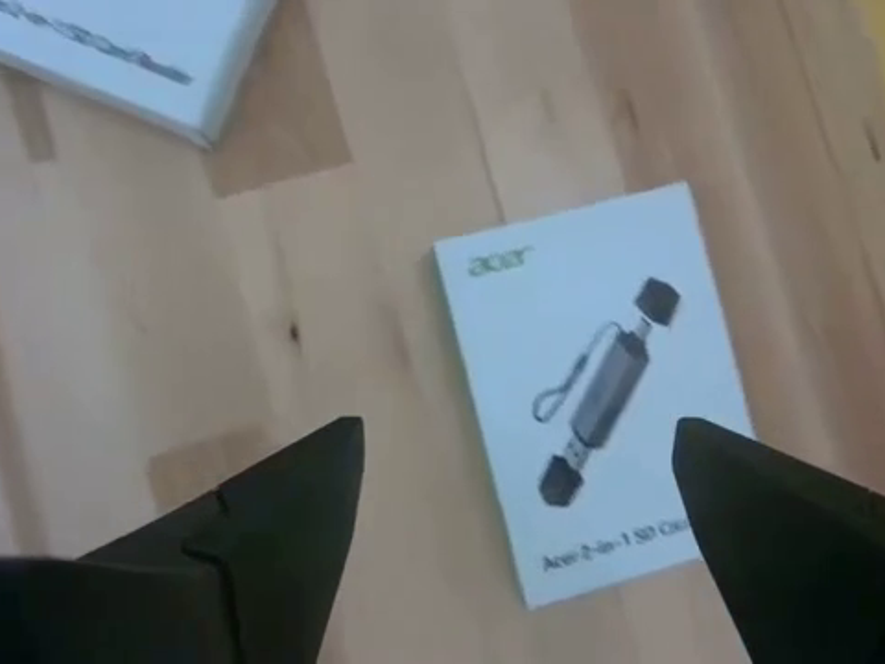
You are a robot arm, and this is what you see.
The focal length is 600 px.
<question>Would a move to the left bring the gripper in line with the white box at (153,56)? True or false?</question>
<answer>true</answer>
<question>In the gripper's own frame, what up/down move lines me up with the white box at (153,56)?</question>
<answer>2.8 in up</answer>
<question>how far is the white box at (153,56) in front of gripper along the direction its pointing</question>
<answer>4.0 in</answer>
